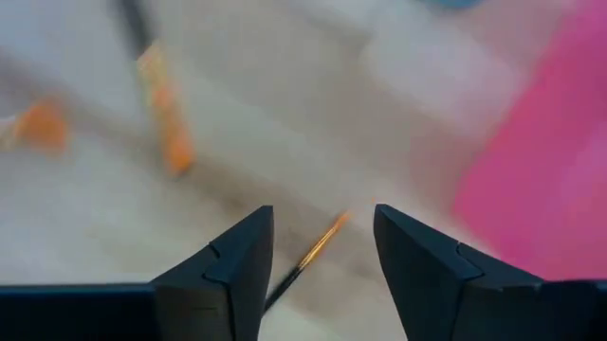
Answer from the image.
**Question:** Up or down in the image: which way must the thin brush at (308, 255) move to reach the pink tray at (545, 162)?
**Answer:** Up.

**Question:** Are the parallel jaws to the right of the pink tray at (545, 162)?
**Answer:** No.

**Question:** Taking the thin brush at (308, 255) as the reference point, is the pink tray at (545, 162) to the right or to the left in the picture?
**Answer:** Right.

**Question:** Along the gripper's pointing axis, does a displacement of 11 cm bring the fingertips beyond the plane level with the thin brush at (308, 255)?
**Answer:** Yes.

